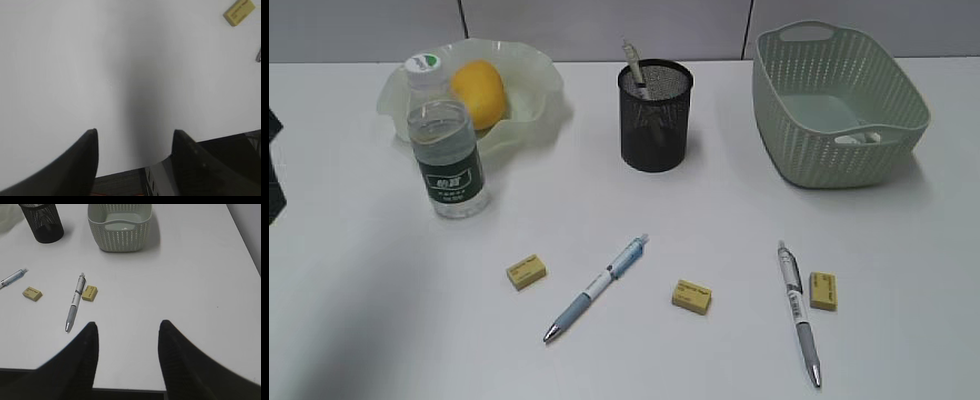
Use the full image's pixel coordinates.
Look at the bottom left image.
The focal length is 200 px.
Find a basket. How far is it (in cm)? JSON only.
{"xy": [120, 222], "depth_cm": 43.2}
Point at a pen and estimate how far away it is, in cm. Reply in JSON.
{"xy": [74, 302], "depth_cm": 39.5}
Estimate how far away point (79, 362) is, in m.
0.079
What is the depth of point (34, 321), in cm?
38.2
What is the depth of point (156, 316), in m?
0.383
